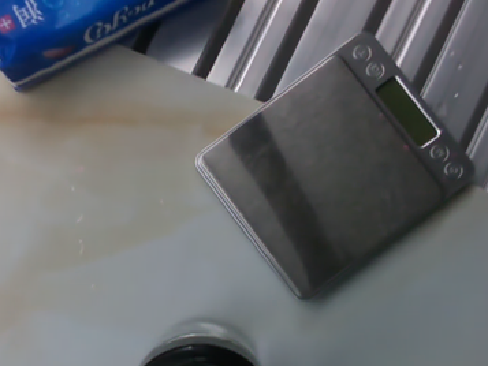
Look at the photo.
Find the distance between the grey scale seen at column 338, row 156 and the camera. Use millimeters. 350 millimeters
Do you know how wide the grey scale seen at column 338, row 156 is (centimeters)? 12.6 centimeters
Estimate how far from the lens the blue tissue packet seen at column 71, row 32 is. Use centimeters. 33.4 centimeters
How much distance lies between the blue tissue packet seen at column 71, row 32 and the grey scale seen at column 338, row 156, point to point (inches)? 6.4 inches
